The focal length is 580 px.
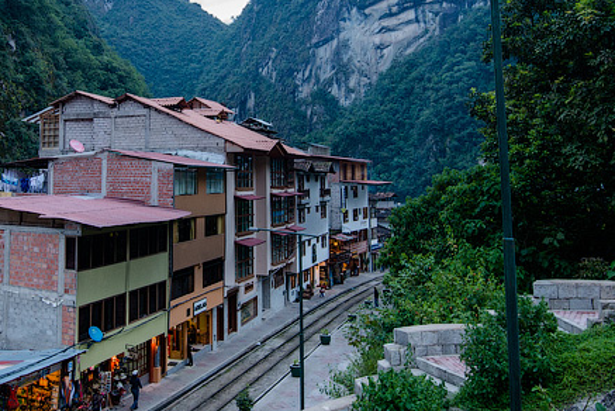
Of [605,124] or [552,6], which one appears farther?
[552,6]

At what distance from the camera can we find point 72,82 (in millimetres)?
60787

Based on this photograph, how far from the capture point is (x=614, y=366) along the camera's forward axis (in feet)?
36.4

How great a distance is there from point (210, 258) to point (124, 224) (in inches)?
420

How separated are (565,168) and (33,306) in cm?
1855

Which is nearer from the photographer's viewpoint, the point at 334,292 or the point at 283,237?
the point at 283,237

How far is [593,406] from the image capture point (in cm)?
963

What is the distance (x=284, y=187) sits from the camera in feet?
132

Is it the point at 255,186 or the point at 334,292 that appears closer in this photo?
the point at 255,186

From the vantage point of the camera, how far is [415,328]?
50.6ft

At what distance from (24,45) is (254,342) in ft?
143

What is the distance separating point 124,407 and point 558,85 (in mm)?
19525

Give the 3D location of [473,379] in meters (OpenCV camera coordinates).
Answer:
(2.87, 3.08, 11.99)

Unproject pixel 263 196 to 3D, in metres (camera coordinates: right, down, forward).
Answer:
(-2.98, -0.66, 37.35)

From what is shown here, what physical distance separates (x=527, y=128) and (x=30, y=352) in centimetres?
1975

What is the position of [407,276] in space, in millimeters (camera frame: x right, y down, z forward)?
(3394, 2452, 22886)

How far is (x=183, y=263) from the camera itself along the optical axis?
27635 millimetres

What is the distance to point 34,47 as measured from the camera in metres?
58.0

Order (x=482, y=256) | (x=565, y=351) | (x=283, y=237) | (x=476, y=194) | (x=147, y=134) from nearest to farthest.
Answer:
(x=565, y=351)
(x=482, y=256)
(x=476, y=194)
(x=147, y=134)
(x=283, y=237)

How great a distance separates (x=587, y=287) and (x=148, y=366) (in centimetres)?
1696

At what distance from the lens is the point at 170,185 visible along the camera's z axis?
85.3 feet

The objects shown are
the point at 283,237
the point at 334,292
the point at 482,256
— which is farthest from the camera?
the point at 334,292

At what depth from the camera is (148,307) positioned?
2463cm
